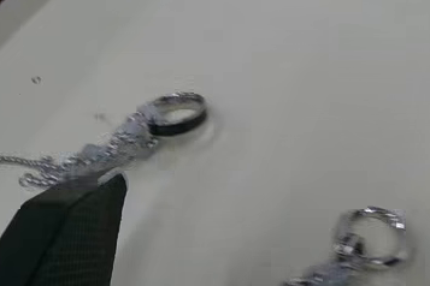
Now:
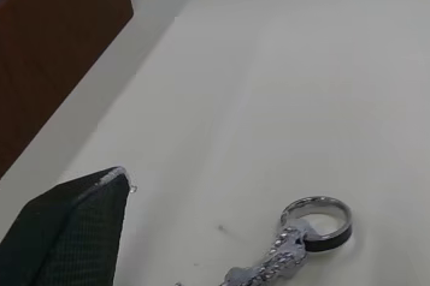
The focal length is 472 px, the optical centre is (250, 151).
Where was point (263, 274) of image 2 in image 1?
[113, 155]
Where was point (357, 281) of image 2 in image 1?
[200, 169]
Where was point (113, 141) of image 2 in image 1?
[31, 42]
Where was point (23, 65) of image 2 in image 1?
out of view
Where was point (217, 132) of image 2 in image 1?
[122, 38]
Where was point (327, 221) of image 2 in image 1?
[186, 116]
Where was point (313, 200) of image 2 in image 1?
[182, 98]
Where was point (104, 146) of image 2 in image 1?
[22, 46]
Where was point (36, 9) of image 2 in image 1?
out of view
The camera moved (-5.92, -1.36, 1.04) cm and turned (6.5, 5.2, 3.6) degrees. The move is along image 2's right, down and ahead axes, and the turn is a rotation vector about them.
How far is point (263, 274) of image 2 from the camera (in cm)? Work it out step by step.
In image 1: (113, 155)
Lens distortion: small
Corrected for the turn = (113, 155) rotated by (-6.5, -5.2, -3.6) degrees = (66, 220)
Disparity in x = 66 - 263 = -197 px
Pixels from centre = 66 - 250 = -184 px
Depth = (focal length × move right - pixels from centre × move ahead) / disparity = (472 × (-5.92) - (-184) × 1.04) / (-197) = (-2794.24 - (-191.36)) / (-197) = -2602.88 / (-197) = 13.2 cm
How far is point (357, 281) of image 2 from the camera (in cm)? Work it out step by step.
In image 1: (200, 169)
Lens distortion: small
Corrected for the turn = (200, 169) rotated by (-6.5, -5.2, -3.6) degrees = (158, 228)
Disparity in x = 158 - 357 = -199 px
Pixels from centre = 158 - 250 = -92 px
Depth = (focal length × move right - pixels from centre × move ahead) / disparity = (472 × (-5.92) - (-92) × 1.04) / (-199) = (-2794.24 - (-95.68)) / (-199) = -2698.56 / (-199) = 13.6 cm
